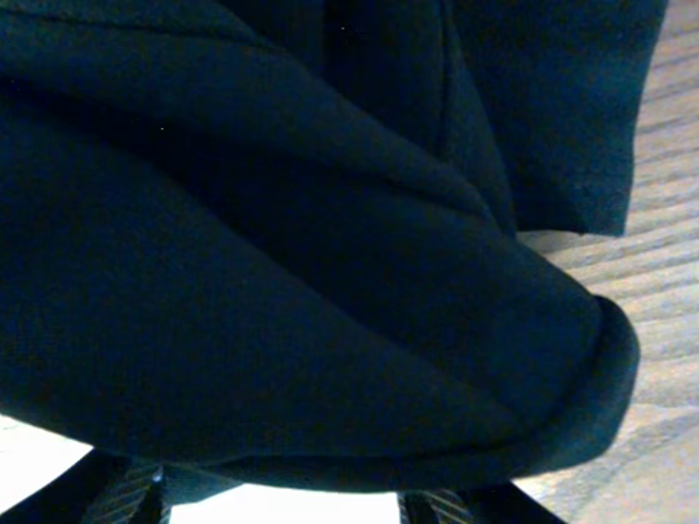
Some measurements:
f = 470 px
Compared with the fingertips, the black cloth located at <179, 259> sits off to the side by 1.5cm left.
